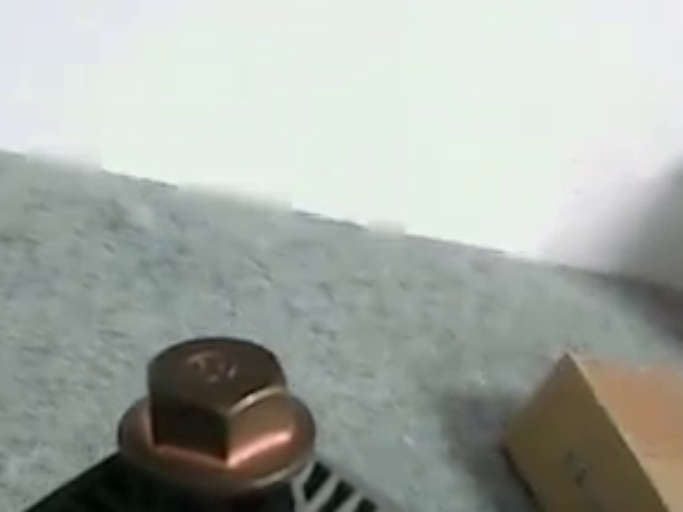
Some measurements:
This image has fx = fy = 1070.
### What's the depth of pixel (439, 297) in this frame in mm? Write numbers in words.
Five hundred forty millimetres

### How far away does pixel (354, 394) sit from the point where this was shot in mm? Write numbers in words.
Four hundred thirty-eight millimetres

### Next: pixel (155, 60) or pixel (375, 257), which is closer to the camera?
Pixel (155, 60)

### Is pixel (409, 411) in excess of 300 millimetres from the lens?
Yes

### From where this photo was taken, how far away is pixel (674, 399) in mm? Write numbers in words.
Four hundred seventy-nine millimetres

